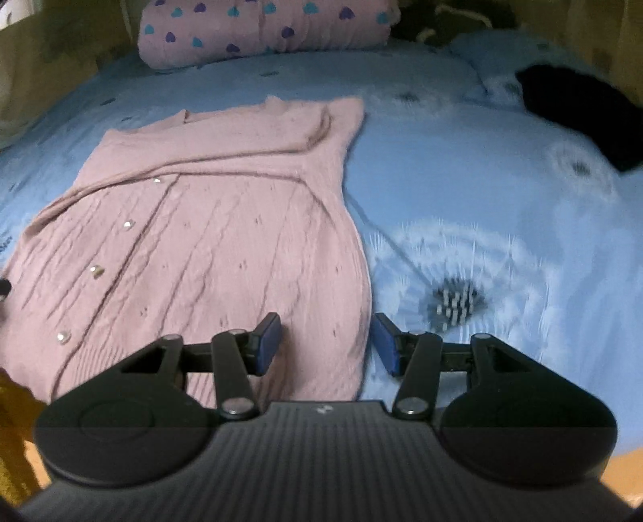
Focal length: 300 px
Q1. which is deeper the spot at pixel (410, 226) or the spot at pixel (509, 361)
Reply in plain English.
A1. The spot at pixel (410, 226) is further.

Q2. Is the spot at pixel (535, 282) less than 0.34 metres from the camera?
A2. Yes

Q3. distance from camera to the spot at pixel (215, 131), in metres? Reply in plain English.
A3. Depth: 0.35 metres.

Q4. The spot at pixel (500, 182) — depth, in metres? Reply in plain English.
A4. Depth: 0.27 metres.

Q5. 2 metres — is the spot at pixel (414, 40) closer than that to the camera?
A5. Yes

